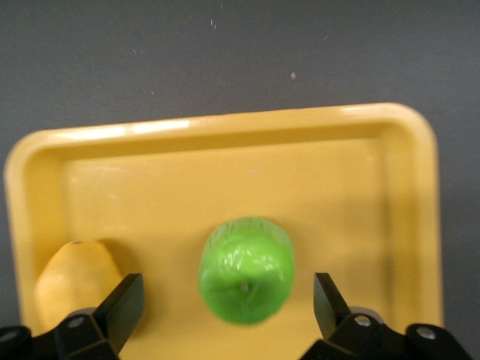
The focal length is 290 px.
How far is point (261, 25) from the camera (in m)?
0.239
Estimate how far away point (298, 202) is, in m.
0.244
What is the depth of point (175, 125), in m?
0.222
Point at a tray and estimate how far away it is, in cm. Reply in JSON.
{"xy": [343, 175], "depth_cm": 24.1}
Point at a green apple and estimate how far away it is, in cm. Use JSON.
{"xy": [247, 264], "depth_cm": 17.8}
